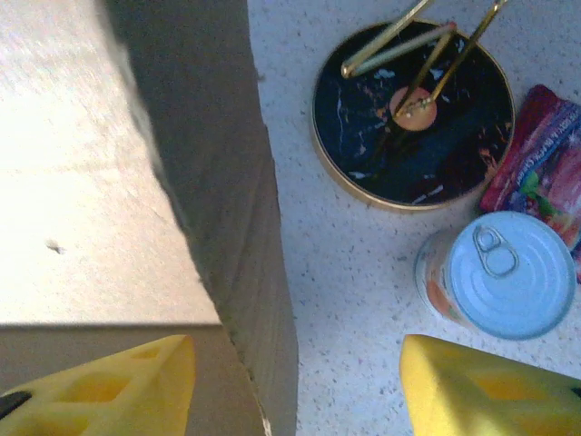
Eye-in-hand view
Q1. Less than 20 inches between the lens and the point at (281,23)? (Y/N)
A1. Y.

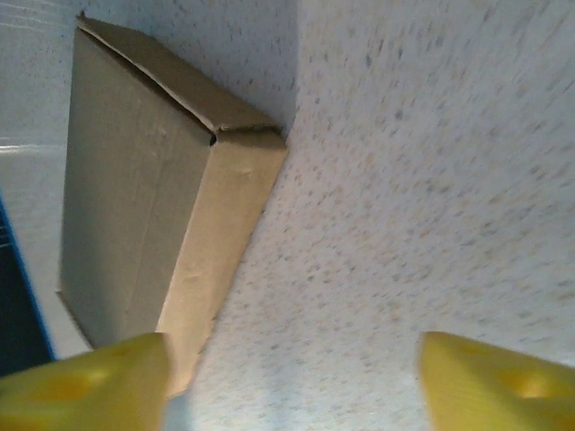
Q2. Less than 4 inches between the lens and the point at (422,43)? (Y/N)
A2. N.

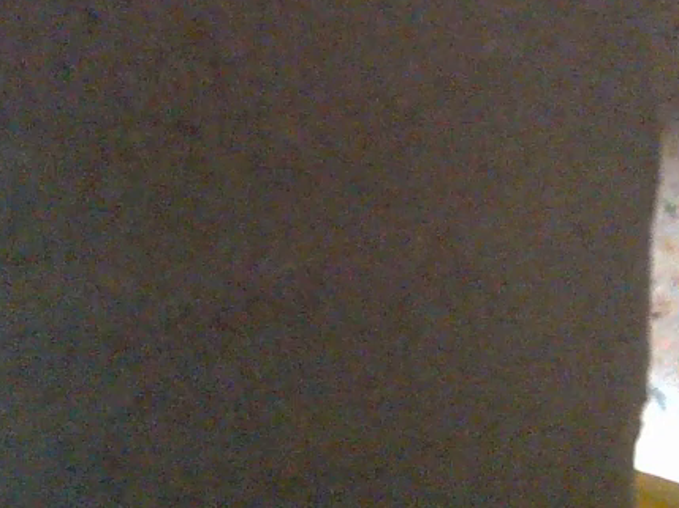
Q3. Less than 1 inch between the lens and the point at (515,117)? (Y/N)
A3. N.

